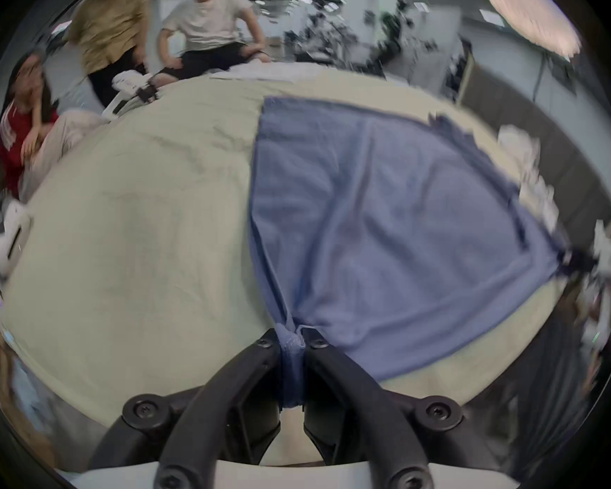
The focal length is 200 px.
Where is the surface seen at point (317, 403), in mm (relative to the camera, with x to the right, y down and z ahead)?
(6, 68, 68)

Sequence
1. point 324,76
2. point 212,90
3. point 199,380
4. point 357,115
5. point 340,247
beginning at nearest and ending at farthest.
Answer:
point 199,380 < point 340,247 < point 357,115 < point 212,90 < point 324,76

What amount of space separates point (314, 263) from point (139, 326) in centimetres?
15.4

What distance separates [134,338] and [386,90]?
931mm

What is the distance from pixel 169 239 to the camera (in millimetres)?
157

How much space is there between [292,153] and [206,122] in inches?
7.91

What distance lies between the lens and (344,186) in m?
0.206

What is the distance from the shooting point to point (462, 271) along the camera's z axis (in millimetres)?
169

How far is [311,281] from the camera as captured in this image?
142mm

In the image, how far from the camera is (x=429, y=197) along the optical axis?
22.2 centimetres

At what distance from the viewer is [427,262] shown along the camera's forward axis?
0.168 meters

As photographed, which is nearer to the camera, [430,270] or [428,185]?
[430,270]

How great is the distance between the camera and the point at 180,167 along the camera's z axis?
0.697 ft

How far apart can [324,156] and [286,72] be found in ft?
2.007

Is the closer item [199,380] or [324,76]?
[199,380]

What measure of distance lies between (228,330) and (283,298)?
47 mm

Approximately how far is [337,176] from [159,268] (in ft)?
0.674

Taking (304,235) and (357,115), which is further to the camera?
(357,115)

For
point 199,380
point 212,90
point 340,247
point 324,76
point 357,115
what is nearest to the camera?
point 199,380

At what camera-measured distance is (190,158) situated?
0.733 feet

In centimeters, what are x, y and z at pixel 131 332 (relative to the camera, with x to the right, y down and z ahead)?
(-14.0, 7.3, 10.9)

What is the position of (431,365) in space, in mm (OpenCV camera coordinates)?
(105, 98, 122)

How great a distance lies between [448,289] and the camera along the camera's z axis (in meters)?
0.157
